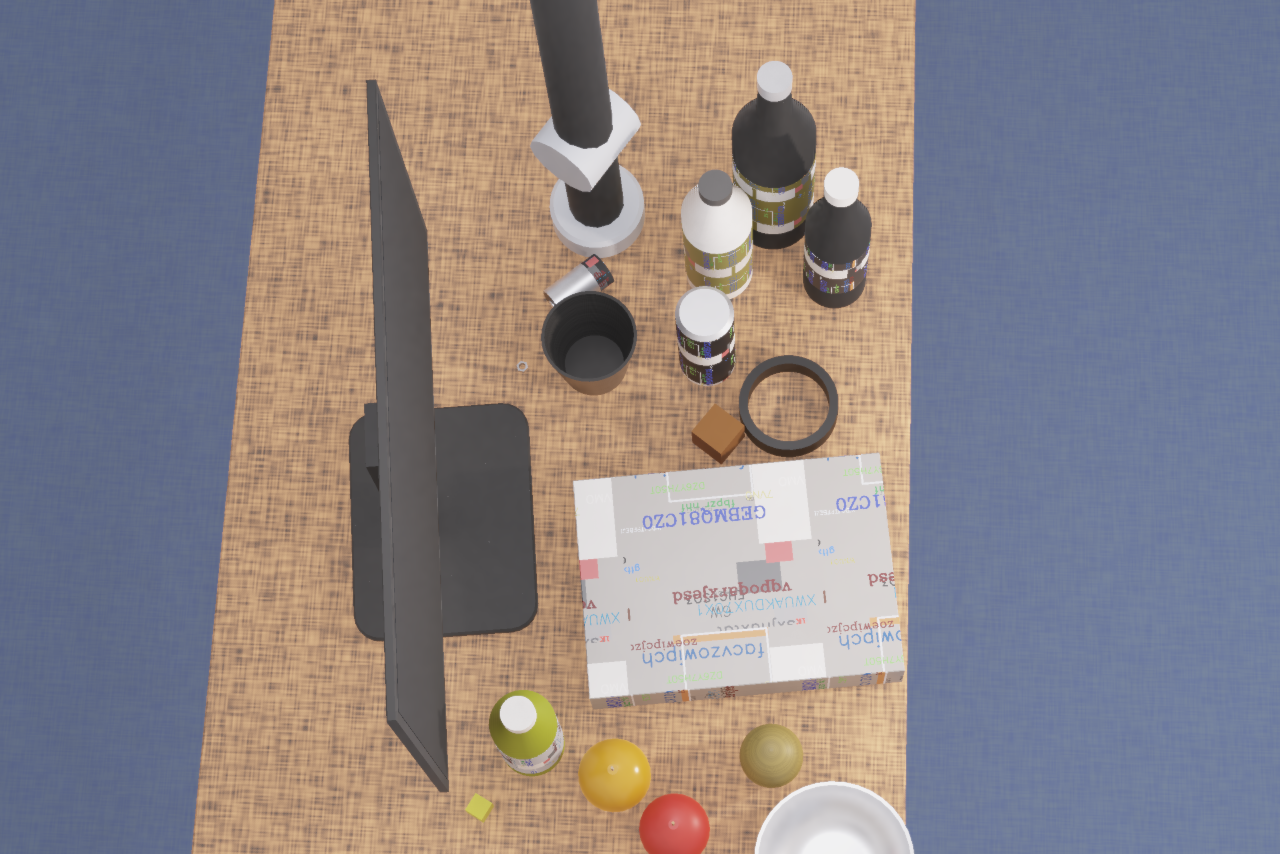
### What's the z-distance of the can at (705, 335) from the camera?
2.23 metres

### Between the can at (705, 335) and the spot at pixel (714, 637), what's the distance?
0.27 metres

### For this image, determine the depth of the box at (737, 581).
2.25 metres

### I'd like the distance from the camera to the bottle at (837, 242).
2.23 metres

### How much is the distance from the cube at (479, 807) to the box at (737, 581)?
0.31 metres

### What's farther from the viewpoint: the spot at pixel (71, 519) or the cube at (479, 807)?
the spot at pixel (71, 519)

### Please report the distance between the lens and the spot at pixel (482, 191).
2.43 metres

